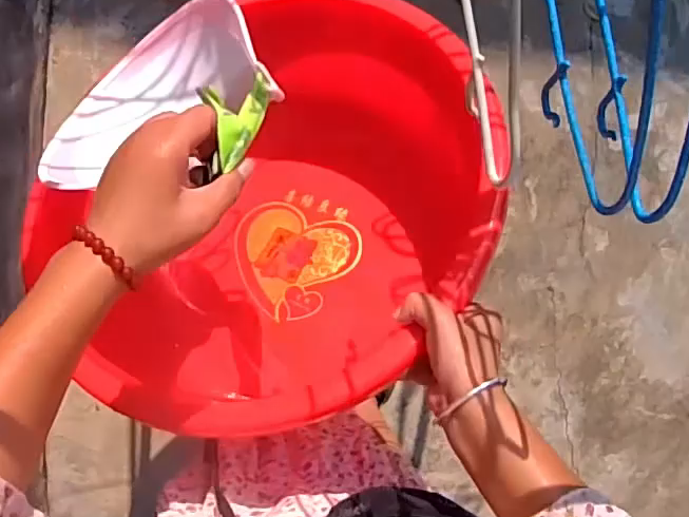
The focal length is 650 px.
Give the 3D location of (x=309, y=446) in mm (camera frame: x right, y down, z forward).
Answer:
(-35, 217, 730)

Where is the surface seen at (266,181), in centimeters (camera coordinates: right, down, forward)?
(-10.3, -10.1, 85.6)

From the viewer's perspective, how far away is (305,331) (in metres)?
0.759

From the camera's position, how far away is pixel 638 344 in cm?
147.9

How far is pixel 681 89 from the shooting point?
144.7 centimetres

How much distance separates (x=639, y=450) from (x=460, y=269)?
1324mm

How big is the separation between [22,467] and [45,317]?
9.2 cm

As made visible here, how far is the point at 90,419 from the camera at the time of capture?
1.342 meters

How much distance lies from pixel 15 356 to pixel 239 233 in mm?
506

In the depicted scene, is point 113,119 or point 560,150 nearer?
point 113,119

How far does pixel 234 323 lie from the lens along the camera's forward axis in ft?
2.564

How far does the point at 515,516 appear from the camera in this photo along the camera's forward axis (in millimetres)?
416

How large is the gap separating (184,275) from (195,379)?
0.502ft

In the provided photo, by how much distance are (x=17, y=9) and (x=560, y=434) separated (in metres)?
1.510

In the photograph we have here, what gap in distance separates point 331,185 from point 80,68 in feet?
2.492

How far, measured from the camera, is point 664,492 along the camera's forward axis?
155.3 centimetres

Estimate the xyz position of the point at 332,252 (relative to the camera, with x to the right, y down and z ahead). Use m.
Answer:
(-0.014, -0.007, 0.788)

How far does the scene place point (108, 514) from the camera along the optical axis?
1.418 meters

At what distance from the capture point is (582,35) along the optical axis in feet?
4.622
